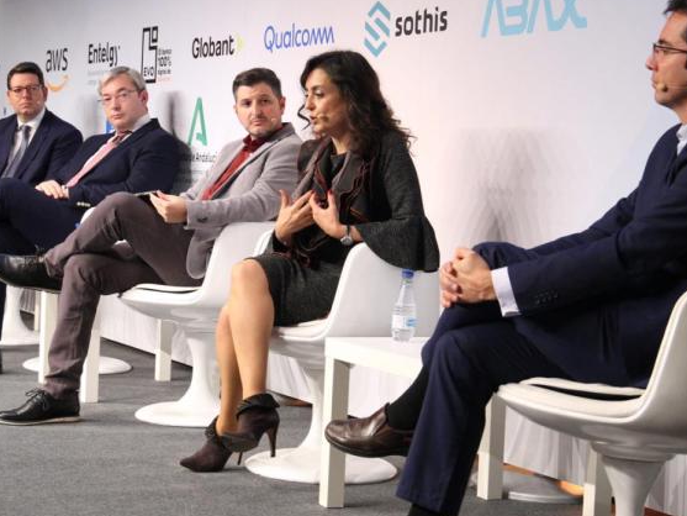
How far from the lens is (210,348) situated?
4.72 m

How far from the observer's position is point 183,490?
365 centimetres

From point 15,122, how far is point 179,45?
2.98 ft

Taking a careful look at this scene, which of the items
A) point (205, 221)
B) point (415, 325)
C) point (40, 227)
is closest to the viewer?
point (415, 325)

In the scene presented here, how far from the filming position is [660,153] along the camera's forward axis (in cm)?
286

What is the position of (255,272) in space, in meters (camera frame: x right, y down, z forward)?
(-0.25, 0.04, 3.81)

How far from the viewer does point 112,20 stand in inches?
264

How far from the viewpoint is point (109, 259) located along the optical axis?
183 inches

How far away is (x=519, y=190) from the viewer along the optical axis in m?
4.09

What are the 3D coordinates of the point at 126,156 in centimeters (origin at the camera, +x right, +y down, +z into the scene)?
(-91, -43, 560)

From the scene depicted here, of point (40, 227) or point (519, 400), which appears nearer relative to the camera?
point (519, 400)

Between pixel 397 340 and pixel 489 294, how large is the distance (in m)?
0.76

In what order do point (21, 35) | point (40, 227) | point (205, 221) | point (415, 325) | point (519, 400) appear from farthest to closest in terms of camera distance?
1. point (21, 35)
2. point (40, 227)
3. point (205, 221)
4. point (415, 325)
5. point (519, 400)

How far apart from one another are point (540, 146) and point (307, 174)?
27.3 inches

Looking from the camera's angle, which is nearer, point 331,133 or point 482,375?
point 482,375

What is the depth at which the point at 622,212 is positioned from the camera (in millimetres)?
3101

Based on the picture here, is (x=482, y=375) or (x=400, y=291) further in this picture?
(x=400, y=291)

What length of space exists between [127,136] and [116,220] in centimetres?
119

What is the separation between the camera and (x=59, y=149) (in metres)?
6.07

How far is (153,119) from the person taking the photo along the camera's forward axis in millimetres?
5633

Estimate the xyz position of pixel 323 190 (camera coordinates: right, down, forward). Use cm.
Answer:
(-6, -19, 387)

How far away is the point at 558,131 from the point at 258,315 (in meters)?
1.03

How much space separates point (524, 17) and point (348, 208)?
33.8 inches
